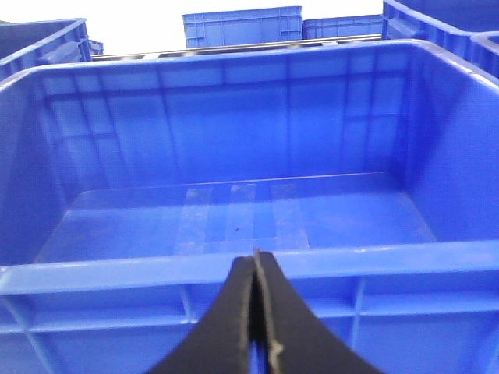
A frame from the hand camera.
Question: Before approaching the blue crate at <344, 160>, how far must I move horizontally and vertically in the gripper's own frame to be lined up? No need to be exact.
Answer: Right 11 centimeters and down 7 centimeters.

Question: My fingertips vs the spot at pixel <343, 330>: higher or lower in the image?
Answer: Higher.

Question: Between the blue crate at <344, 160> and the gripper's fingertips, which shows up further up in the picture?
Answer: The blue crate at <344, 160>.

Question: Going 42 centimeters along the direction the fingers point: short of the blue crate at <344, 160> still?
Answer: No.

